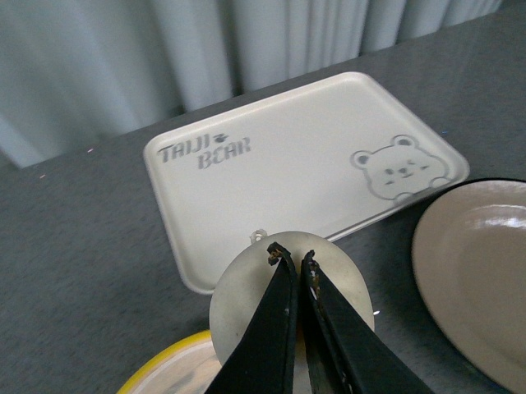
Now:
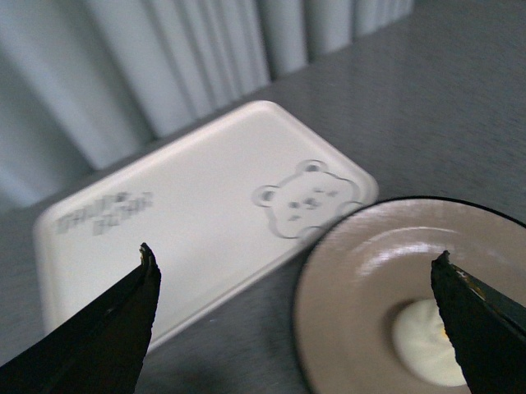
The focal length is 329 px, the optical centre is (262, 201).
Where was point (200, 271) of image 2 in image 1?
[304, 214]
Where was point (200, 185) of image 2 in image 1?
[297, 141]
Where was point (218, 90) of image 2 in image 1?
[315, 55]
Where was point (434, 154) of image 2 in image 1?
[519, 148]
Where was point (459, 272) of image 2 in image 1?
on the gripper
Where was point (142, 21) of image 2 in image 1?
out of view
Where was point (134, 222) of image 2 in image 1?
[236, 163]
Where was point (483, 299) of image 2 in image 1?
on the gripper
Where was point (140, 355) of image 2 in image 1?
on the gripper
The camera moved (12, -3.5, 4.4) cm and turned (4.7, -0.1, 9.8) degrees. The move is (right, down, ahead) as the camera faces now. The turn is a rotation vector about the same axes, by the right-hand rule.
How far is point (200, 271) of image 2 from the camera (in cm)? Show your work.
Same point in image 1: (304, 214)
Lens distortion: small
Without the rotation = (304, 214) rotated by (-4.7, 0.1, -9.8) degrees = (309, 234)
Parallax in x = 309 - 200 = 109 px
Pixels from centre = 309 - 262 = 47 px
Depth = (focal length * move right - pixels from centre * move ahead) / parallax = (329 * 12 - 47 * 4.4) / 109 = (3948 - 206.8) / 109 = 3741.2 / 109 = 34.3 cm
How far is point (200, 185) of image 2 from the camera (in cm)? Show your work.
Same point in image 1: (297, 141)
Lens distortion: small
Without the rotation = (297, 141) rotated by (-4.7, 0.1, -9.8) degrees = (289, 163)
Parallax in x = 289 - 200 = 89 px
Pixels from centre = 289 - 262 = 27 px
Depth = (focal length * move right - pixels from centre * move ahead) / parallax = (329 * 12 - 27 * 4.4) / 89 = (3948 - 118.8) / 89 = 3829.2 / 89 = 43.0 cm
